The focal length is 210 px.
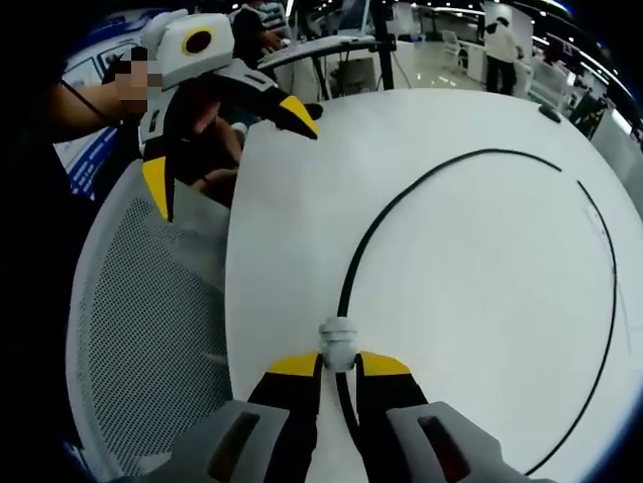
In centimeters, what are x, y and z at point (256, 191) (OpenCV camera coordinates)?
(-9.5, -7.4, 29.8)

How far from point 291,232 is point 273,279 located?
57mm

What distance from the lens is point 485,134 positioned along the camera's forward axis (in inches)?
10.63

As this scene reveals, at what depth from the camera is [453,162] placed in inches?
9.67

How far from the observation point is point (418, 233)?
0.668 feet

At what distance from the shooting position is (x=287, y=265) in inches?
8.67

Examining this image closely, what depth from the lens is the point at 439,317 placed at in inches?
6.15

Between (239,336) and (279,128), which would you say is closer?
(239,336)

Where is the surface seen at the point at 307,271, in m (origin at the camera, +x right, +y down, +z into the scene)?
(-0.014, 0.030, 0.211)

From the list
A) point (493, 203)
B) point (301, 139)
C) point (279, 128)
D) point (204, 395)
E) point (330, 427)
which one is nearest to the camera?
point (330, 427)

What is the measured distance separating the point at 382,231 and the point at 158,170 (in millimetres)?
212

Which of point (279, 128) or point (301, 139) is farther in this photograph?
point (279, 128)

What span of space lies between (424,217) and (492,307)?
0.389 feet

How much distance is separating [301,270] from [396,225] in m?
0.11

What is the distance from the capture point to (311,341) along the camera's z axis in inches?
6.85

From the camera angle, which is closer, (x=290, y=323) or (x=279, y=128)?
(x=290, y=323)

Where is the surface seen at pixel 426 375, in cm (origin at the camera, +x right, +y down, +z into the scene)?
(8.5, 10.9, 13.4)

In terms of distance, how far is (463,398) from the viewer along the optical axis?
0.11 m

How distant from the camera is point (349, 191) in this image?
25.4 centimetres

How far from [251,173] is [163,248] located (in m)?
0.19

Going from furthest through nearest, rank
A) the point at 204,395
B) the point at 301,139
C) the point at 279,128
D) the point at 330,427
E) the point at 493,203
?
the point at 279,128
the point at 301,139
the point at 493,203
the point at 204,395
the point at 330,427

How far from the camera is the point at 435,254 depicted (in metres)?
0.19

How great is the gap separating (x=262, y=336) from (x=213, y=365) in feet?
0.27
